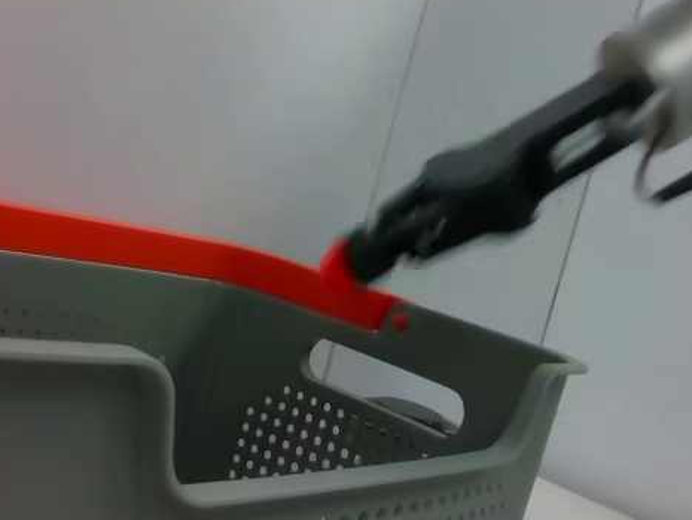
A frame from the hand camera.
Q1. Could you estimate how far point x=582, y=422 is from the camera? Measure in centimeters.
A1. It's roughly 97.3 centimeters from the lens.

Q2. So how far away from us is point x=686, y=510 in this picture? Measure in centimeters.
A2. The camera is 90.7 centimeters from point x=686, y=510.

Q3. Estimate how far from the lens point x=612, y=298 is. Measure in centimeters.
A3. Depth: 96.0 centimeters.

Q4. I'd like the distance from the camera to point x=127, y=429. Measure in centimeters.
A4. Somewhere near 20.9 centimeters.

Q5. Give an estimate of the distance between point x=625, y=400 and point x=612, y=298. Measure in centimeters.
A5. roughly 10.6 centimeters

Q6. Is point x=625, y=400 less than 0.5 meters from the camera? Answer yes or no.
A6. No

